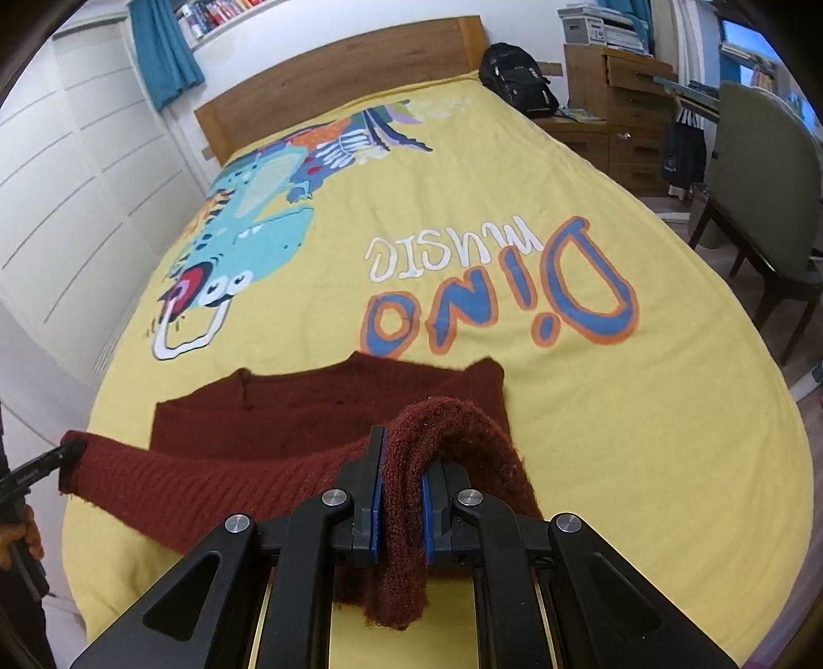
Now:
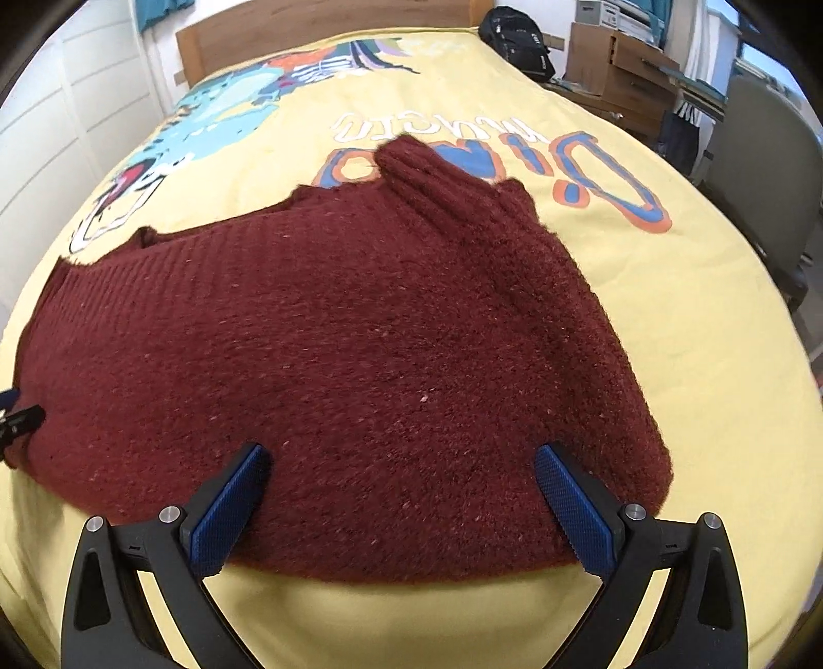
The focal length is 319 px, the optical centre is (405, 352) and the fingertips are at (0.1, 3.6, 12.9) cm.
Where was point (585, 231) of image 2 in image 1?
[549, 365]
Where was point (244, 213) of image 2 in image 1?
[318, 367]
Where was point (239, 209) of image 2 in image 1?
[313, 359]
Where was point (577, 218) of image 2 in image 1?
[544, 356]
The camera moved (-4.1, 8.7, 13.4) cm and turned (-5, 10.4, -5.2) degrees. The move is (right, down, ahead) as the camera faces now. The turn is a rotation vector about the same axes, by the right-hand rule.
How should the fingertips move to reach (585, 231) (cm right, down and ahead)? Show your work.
Match in image 1: (549, 365)
Lens distortion: too large to triangulate
Depth by eye ≈ 19.4 cm
Right of the camera ≈ 13.2 cm
Down from the camera ≈ -8.9 cm
From the fingertips = (right, down, depth) − fingertips = (13.2, -8.9, 19.4) − (0.1, 3.6, 12.9) = (13.1, -12.5, 6.5) cm
Would the fingertips close on that exact spot? no
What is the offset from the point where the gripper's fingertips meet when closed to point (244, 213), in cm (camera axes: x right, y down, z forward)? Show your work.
Match in image 1: (318, 367)
Lens distortion: too large to triangulate
Depth by eye ≈ 22.3 cm
Right of the camera ≈ -13.5 cm
Down from the camera ≈ -11.6 cm
From the fingertips = (right, down, depth) − fingertips = (-13.5, -11.6, 22.3) − (0.1, 3.6, 12.9) = (-13.6, -15.2, 9.4) cm
Would the fingertips close on that exact spot? no
